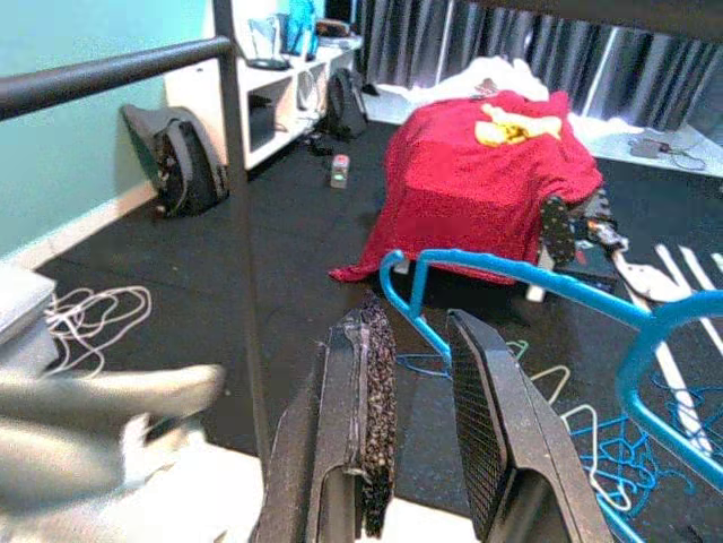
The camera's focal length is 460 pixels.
Query: nearer the camera? point (521, 156) or point (429, 485)
Options: point (429, 485) | point (521, 156)
Result: point (429, 485)
Query: From this vantage point, how far off is point (568, 266)?
Options: 1532 mm | 2545 mm
Result: 1532 mm
Query: Could you check if point (288, 494) is closer to the camera than 120 mm?
Options: No | Yes
Result: Yes
Query: Tell me if point (679, 381) is farther away than point (507, 352).
Options: Yes | No
Result: Yes
Query: Along the viewing direction, how far away is point (532, 473)?
Options: 44 mm | 100 mm | 66 mm | 29 mm
Result: 66 mm
Query: Find the distance between point (679, 381) and point (521, 156).
Options: 357 mm | 731 mm
Result: 731 mm
